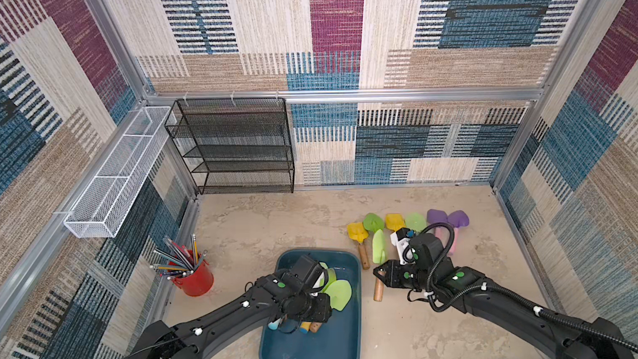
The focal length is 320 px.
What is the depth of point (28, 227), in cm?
59.0
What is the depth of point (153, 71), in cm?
90.1
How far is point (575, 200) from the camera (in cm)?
86.8
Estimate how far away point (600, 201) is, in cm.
78.7
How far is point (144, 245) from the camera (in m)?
0.954
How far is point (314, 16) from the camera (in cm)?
79.8
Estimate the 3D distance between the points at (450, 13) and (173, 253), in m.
0.967
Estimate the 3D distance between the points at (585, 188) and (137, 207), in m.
1.237
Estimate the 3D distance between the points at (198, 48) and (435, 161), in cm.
86.1
